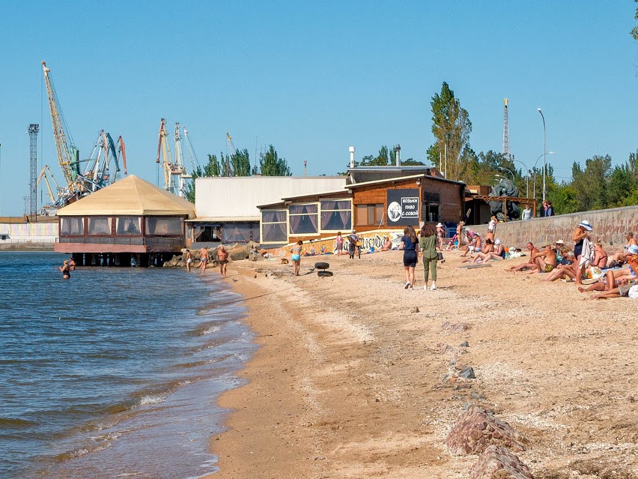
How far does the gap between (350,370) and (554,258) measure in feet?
36.2

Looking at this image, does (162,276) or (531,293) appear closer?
(531,293)

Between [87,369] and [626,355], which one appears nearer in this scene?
[626,355]

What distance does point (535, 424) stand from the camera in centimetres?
836

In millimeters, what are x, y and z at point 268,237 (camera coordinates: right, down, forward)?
(-3423, -150, 63980)

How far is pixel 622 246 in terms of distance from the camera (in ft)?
79.9

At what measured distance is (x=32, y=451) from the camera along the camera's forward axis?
1095cm

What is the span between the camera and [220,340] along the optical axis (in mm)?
21878

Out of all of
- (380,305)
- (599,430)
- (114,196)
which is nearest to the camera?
(599,430)

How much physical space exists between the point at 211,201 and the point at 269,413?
213ft

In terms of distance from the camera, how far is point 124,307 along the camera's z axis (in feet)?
110

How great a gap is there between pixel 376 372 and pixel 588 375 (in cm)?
369

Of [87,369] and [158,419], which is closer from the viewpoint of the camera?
[158,419]

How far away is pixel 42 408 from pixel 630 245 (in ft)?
36.1

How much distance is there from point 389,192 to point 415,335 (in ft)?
110

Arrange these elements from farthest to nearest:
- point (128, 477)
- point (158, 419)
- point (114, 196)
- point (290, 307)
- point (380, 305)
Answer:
point (114, 196), point (290, 307), point (380, 305), point (158, 419), point (128, 477)

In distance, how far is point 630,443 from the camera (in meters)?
7.19

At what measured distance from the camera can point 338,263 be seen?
146 feet

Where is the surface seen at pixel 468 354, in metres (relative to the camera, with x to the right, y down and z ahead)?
(2.02, 1.56, 12.76)

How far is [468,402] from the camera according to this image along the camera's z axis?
9.75 meters

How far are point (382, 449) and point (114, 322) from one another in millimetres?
20066

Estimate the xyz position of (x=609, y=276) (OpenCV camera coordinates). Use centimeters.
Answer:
(523, 66, 1697)

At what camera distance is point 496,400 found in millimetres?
9633
